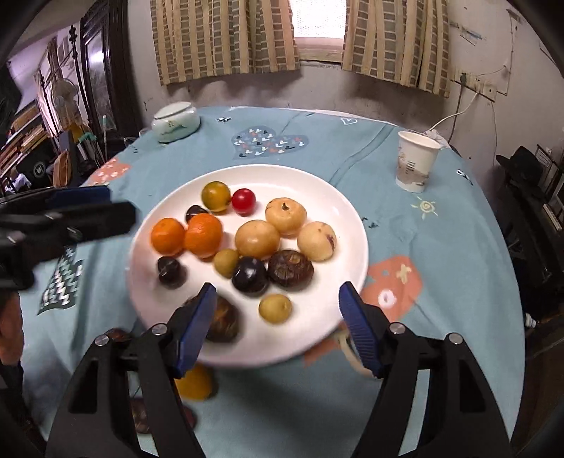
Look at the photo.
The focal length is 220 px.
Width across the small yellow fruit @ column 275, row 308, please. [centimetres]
~2.8 centimetres
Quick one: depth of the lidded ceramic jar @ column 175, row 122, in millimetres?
~443 millimetres
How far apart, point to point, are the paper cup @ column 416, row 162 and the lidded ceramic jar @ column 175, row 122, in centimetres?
~52.1 centimetres
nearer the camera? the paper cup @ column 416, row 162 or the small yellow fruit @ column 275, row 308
The small yellow fruit
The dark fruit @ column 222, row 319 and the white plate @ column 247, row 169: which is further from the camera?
The white plate
